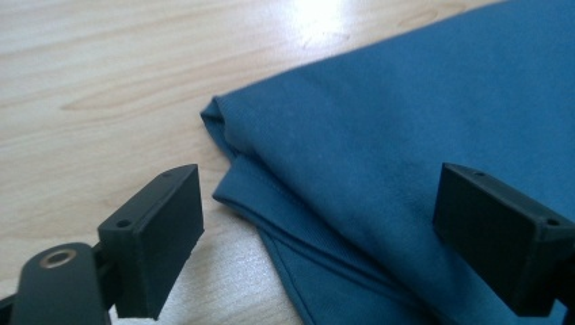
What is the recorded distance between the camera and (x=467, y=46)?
0.152 metres

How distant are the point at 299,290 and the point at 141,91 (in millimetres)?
119

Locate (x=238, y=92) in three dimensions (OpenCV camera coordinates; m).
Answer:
(-0.022, -0.031, 0.130)

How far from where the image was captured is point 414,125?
0.413ft

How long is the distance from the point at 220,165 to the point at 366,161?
0.204 feet

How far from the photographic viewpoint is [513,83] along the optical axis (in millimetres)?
146

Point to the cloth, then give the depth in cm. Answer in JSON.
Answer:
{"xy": [408, 122], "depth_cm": 12.7}

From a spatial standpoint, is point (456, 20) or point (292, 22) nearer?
point (456, 20)

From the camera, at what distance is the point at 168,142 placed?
13.3cm

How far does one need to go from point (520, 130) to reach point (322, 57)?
0.105 meters

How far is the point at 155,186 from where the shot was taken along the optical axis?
8.0 centimetres

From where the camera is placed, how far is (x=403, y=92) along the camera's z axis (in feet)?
0.439

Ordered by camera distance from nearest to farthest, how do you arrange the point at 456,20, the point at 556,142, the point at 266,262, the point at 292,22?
the point at 266,262 → the point at 556,142 → the point at 456,20 → the point at 292,22

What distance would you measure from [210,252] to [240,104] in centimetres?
6.1

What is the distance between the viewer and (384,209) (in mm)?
105

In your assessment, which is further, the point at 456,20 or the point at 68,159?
the point at 456,20

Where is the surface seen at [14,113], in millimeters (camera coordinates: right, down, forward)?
(-125, -23, 134)

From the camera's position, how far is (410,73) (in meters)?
0.139
